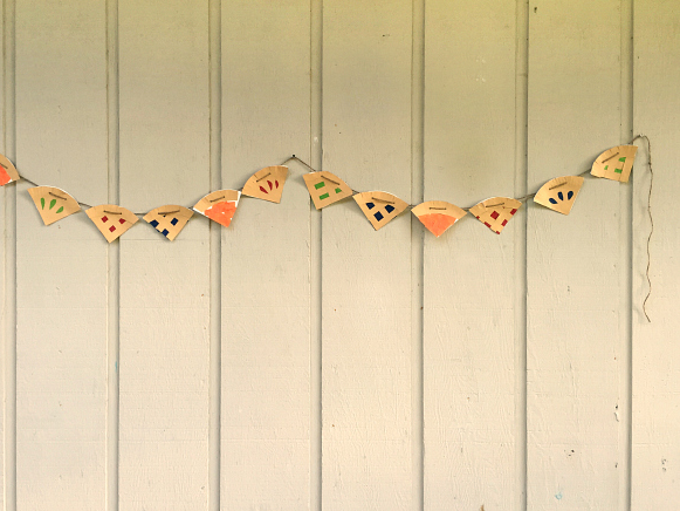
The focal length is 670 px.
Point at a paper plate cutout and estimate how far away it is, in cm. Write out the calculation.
Position in the image: (53, 203)
Opposite edges: (28, 192), (77, 211)
Apparent size = √((77 − 28)² + (211 − 192)²) = 53 px
Physical size ≈ 13.6 cm
Distance from the camera = focal length × physical size / apparent size = 670 × 13.6 / 53 = 171.9 cm
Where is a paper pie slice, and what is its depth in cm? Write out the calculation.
Position in the image: (560, 193)
Opposite edges: (537, 203), (584, 181)
Apparent size = √((584 − 537)² + (203 − 181)²) = 52 px
Physical size ≈ 13.3 cm
Distance from the camera = focal length × physical size / apparent size = 670 × 13.3 / 52 = 171.4 cm
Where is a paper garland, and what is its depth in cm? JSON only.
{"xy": [317, 189], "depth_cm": 171.5}
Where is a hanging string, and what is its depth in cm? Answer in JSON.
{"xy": [309, 168], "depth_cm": 172.3}
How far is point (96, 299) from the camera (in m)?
1.726
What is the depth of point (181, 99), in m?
1.722
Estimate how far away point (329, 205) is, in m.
1.726
